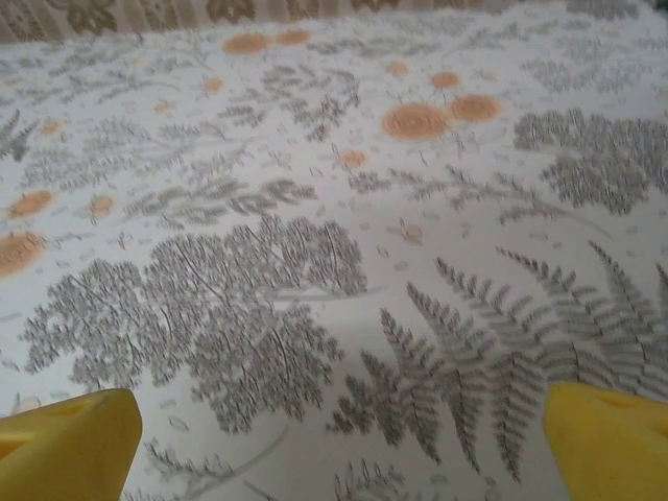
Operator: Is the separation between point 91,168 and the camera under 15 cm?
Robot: No.
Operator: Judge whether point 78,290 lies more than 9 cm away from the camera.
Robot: Yes.
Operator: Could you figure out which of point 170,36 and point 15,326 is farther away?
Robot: Point 170,36.
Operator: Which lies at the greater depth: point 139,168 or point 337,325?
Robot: Point 139,168.
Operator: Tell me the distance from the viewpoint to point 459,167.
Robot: Approx. 22.9 cm.
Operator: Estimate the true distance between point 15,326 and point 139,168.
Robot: Approx. 11.0 cm.
